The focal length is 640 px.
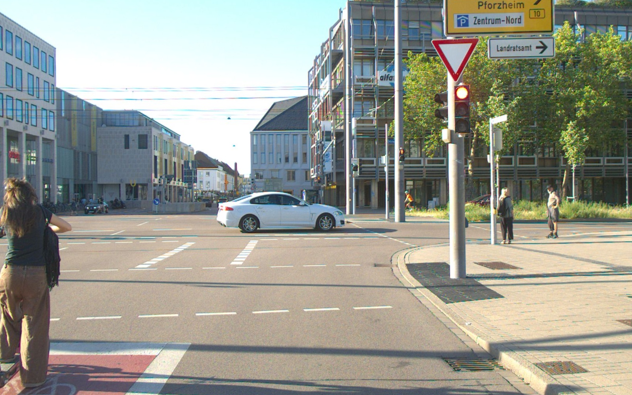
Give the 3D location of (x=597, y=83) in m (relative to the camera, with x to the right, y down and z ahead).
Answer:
(25.63, -9.86, 57.53)

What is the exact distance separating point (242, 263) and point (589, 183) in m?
68.3

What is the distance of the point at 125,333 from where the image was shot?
6.82 metres

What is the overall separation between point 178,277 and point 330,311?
402cm

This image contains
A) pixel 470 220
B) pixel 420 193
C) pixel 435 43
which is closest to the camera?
pixel 435 43

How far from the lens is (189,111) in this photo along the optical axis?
33.5 m

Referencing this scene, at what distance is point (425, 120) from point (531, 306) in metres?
52.4

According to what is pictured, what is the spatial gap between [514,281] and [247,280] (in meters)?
4.48

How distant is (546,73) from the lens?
59900 mm

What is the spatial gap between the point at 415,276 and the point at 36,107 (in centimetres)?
7868

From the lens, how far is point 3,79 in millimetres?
70506

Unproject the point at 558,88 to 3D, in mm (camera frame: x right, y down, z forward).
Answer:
(25999, -11117, 67768)

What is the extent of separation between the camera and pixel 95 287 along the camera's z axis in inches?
394

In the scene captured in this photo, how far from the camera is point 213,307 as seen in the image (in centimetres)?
840

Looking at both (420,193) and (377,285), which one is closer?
(377,285)

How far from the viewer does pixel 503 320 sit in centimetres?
758

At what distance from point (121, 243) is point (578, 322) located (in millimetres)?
14848

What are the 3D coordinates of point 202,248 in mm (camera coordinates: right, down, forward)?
(-3143, 1332, 17560)

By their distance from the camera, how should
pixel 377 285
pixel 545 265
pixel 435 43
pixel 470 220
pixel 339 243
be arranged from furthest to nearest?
pixel 470 220
pixel 339 243
pixel 545 265
pixel 435 43
pixel 377 285

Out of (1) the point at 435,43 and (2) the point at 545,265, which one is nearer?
(1) the point at 435,43

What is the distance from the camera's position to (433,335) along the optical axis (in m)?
6.96

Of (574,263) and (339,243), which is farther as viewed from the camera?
(339,243)

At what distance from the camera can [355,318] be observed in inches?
305
